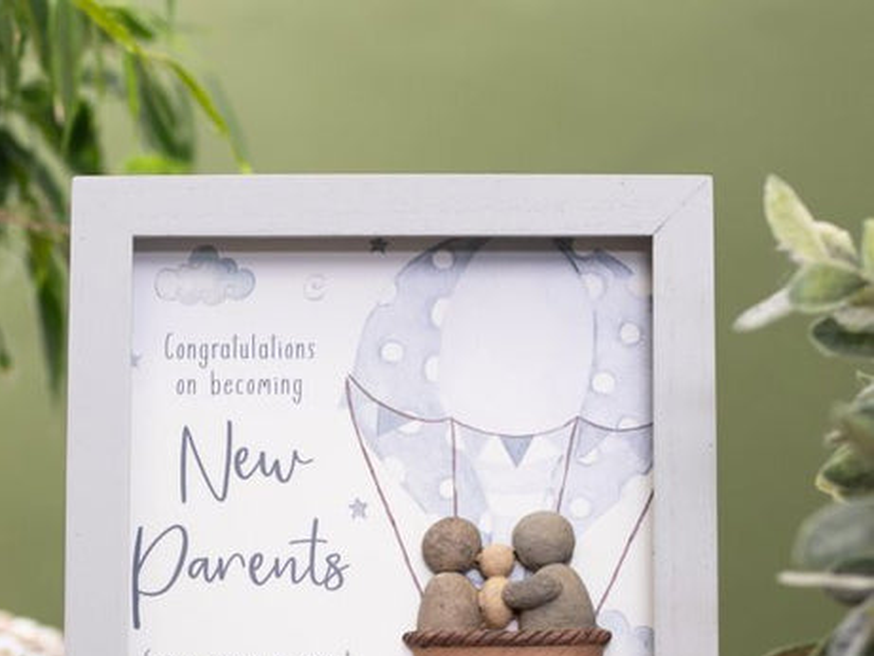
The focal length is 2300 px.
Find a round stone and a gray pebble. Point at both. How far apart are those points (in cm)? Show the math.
Round stone: pixel (543, 539), depth ~ 58.9 cm
Gray pebble: pixel (550, 600), depth ~ 58.5 cm
Offset in the image plane ~ 1.5 cm
Depth offset = 58.9 - 58.5 = 0.4 cm
Distance = sqrt(offset in the image plane**2 + depth offset**2) = sqrt(1.5**2 + 0.4**2) = 1.6 cm
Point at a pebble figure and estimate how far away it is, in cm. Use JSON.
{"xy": [546, 577], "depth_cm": 58.6}
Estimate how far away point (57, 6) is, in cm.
68.7
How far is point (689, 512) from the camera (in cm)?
58.5
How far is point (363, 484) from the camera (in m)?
0.600
